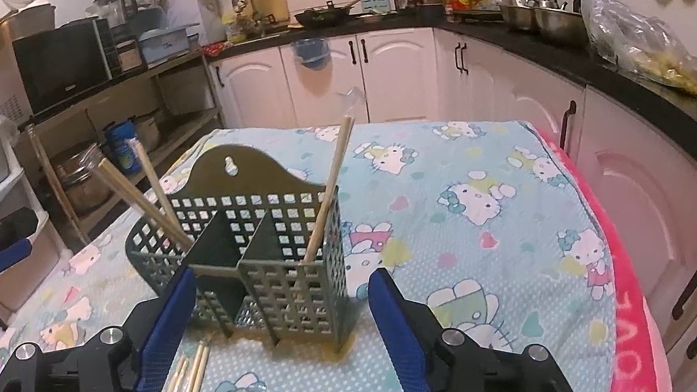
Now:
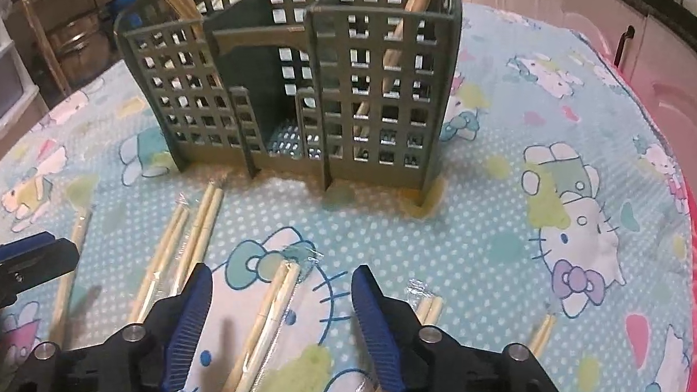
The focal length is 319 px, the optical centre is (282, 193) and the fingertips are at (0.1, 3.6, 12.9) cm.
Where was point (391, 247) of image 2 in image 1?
[314, 383]
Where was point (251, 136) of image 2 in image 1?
[223, 316]
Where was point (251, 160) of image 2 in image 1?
[225, 328]
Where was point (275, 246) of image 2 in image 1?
[242, 384]
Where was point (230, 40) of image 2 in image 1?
[199, 271]
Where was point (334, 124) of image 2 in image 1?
[270, 313]
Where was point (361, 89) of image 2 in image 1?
[281, 298]
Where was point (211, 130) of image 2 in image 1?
[197, 310]
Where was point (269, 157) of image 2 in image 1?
[236, 328]
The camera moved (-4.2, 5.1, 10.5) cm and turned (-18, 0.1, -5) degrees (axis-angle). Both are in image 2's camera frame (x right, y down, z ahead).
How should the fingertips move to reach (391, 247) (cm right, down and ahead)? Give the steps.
Same point in image 1: (314, 383)
Lens distortion: large, but it has little effect on this depth
Corrected for the turn = (314, 383) rotated by (18, -0.1, 5) degrees = (299, 267)
Parallax in x = 299 - 391 = -92 px
Pixels from centre = 299 - 282 = 17 px
Depth = (focal length * move right - pixels from centre * move ahead) / parallax = (319 * (-4.2) - 17 * 10.5) / (-92) = (-1339.8 - 178.5) / (-92) = -1518.3 / (-92) = 16.5 cm
Right of the camera ~ 6.0 cm
Down from the camera ~ 3.0 cm
From the fingertips = (right, down, depth) - fingertips = (6.0, 3.0, 16.5) - (0.1, 3.6, 12.9) = (5.9, -0.6, 3.6) cm
Between the fingers? no
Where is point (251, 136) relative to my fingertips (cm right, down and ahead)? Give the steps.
Same point in image 1: (223, 316)
Lens distortion: too large to triangulate
Estimated depth ~ 18.7 cm
Right of the camera = (x - centre x) * depth / focal length = (251 - 282) * 18.7 / 319 = -1.8 cm
Down from the camera = (y - centre y) * depth / focal length = (136 - 193) * 18.7 / 319 = -3.3 cm
From the fingertips = (right, down, depth) - fingertips = (-1.8, -3.3, 18.7) - (0.1, 3.6, 12.9) = (-1.9, -6.9, 5.8) cm
Between the fingers? no
